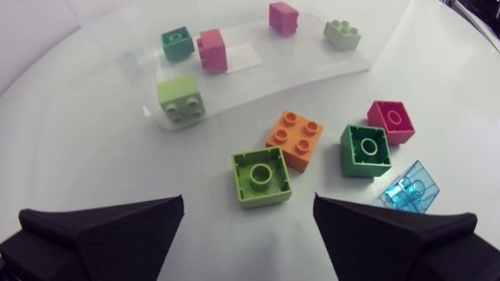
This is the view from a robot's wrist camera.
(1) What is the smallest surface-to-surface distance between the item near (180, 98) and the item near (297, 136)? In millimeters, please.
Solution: 54
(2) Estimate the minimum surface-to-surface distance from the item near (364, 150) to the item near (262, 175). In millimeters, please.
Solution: 41
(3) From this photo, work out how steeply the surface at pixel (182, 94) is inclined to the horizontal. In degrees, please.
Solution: 85
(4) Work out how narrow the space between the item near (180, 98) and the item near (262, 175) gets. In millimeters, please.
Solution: 47
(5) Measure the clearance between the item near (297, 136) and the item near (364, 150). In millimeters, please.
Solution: 15
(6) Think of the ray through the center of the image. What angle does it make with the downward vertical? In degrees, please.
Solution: 30
